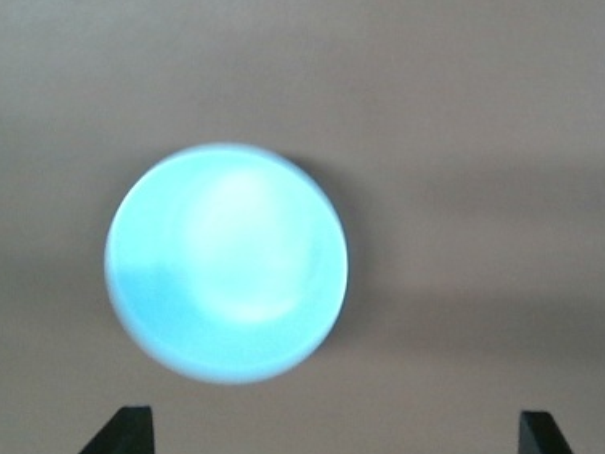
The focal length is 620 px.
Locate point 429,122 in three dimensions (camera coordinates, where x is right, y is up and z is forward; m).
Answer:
(0.069, 0.057, 0.329)

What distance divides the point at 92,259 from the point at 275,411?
0.452ft

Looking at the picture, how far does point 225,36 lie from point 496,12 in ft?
0.473

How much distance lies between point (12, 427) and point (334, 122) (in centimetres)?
26.7

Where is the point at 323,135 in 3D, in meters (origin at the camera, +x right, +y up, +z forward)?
(0.012, 0.050, 0.338)

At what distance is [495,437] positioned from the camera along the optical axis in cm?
36.5

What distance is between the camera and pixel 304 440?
38.1cm

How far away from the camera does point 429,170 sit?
13.19 inches

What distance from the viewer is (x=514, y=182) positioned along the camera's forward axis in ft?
1.084

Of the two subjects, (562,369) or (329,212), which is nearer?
(329,212)

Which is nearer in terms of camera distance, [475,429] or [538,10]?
[538,10]

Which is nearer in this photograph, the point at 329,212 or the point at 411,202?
the point at 329,212

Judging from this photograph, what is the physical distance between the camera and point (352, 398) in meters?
0.371

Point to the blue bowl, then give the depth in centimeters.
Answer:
(227, 262), 35.1 centimeters

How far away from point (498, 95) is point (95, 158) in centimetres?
22.3

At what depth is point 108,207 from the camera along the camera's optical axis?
1.188ft

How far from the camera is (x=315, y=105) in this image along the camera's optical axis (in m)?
0.335

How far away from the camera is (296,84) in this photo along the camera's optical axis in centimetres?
33.4
